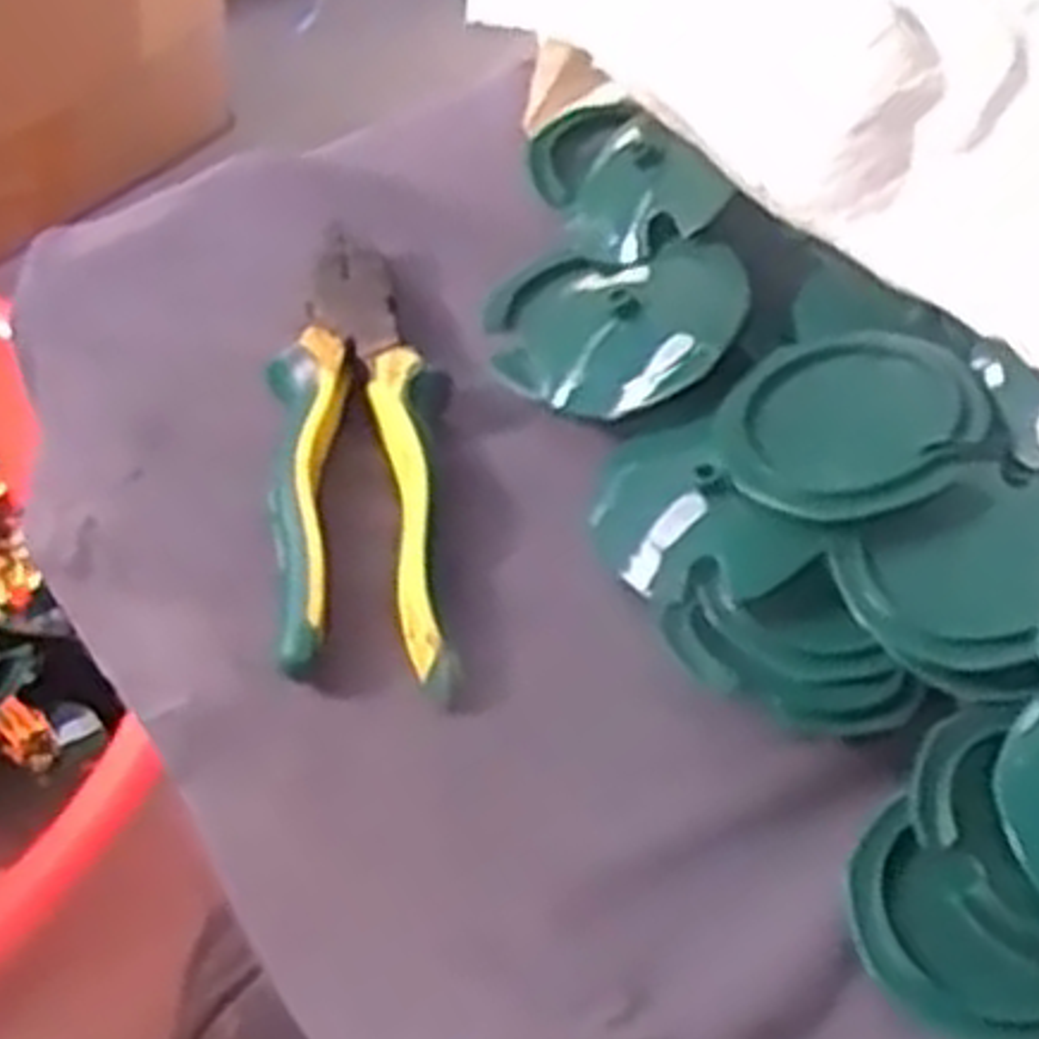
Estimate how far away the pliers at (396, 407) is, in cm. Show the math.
Opposite edges: (387, 264), (410, 671)
Actual size across the line of sight ~ 13.3 cm
Apparent size = sqrt((410 - 387)**2 + (671 - 264)**2) = 408 px
Focal length ~ 1610 px
Distance = focal length * actual size / apparent size = 1610 * 13.3 / 408 = 52.5 cm
